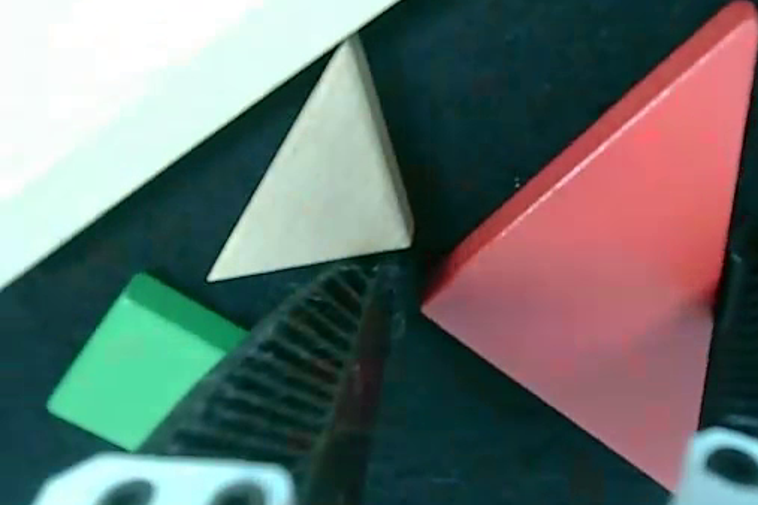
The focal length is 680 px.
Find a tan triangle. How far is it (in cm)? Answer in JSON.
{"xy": [322, 190], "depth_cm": 10.7}
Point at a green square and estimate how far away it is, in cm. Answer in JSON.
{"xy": [135, 354], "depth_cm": 12.1}
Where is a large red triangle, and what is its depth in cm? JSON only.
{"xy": [613, 287], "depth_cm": 10.9}
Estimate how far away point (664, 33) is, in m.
0.095
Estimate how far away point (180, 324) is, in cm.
11.9
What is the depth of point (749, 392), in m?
0.084
